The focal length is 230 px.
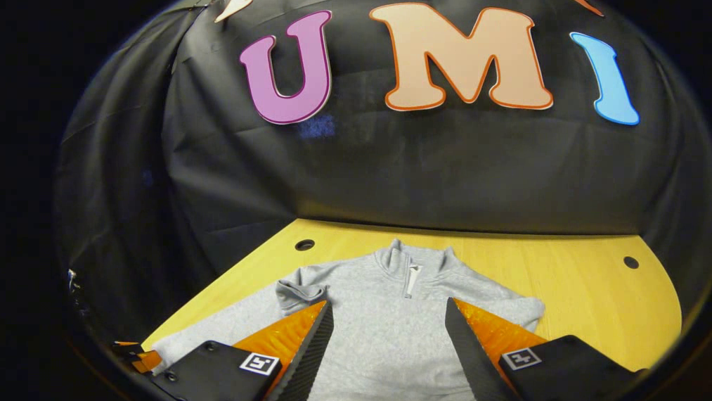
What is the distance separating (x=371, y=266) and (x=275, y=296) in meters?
0.201

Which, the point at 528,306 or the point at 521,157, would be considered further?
the point at 521,157

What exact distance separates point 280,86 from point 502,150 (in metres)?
0.530

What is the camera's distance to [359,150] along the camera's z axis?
1.646 ft

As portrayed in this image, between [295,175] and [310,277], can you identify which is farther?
[295,175]

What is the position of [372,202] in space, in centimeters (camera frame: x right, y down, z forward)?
(4.1, 0.5, 55.8)

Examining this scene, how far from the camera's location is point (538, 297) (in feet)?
0.849

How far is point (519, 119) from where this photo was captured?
33.9 centimetres

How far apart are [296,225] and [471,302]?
56.9 cm

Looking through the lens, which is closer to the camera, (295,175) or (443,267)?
(443,267)

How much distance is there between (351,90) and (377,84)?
59 millimetres

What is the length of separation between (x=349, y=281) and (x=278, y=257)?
0.235 metres

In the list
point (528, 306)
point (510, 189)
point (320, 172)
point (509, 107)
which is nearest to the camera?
point (528, 306)

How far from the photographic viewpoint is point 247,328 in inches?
11.55

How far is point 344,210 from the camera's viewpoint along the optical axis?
0.610 metres

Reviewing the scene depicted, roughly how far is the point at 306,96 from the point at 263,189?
13.57 inches

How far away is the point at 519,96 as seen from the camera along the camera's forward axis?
31.7 cm

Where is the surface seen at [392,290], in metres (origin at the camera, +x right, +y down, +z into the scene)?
(0.060, 0.176, 0.359)

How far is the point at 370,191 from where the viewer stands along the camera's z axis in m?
0.543

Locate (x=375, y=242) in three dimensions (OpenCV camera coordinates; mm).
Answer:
(47, 117, 547)

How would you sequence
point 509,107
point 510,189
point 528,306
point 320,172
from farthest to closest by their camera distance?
point 320,172, point 510,189, point 509,107, point 528,306

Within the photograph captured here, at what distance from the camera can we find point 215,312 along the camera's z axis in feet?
1.076

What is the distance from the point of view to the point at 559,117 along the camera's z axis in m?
0.291
